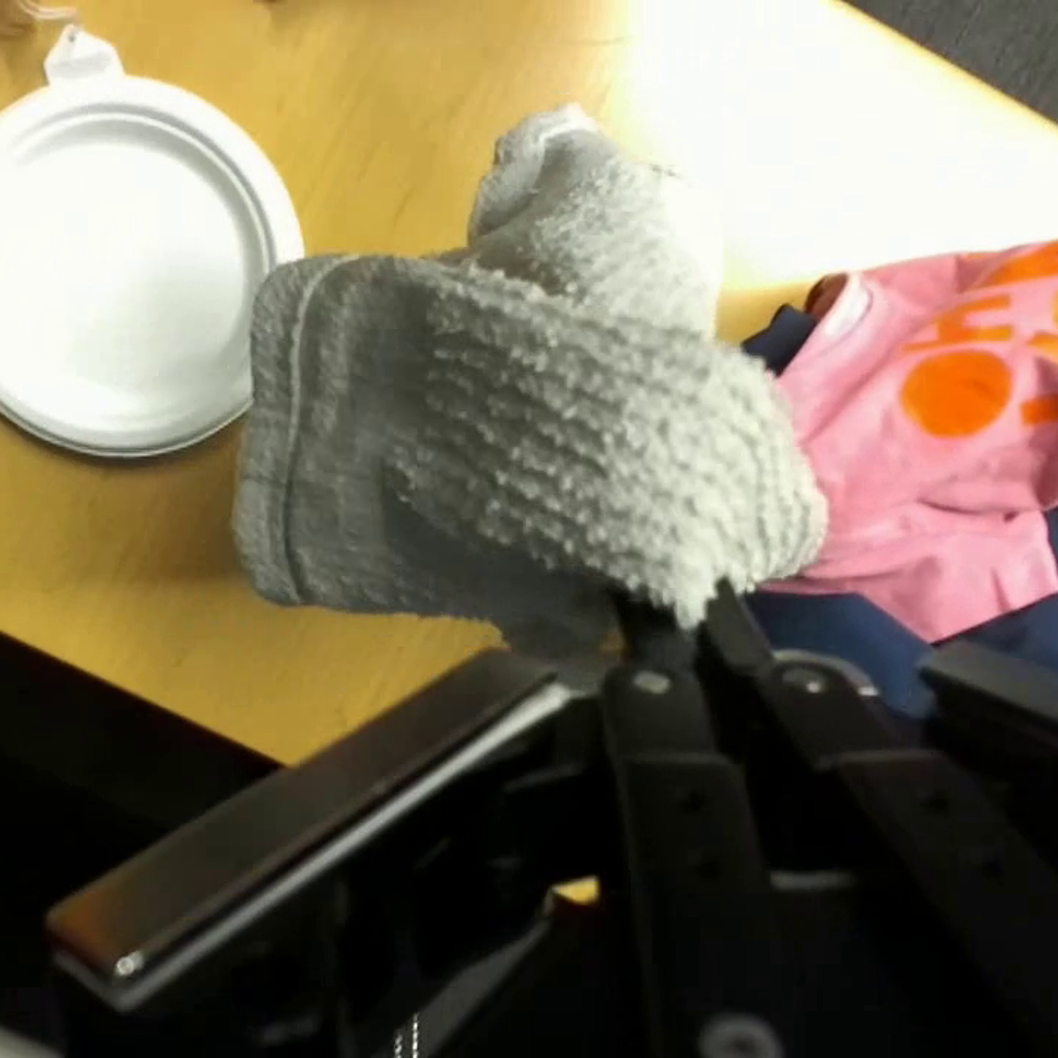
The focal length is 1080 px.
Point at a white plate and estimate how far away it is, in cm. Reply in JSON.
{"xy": [112, 215], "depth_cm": 51.9}
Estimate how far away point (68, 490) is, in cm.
54.0
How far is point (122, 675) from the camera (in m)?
0.553
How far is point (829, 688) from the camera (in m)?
0.124
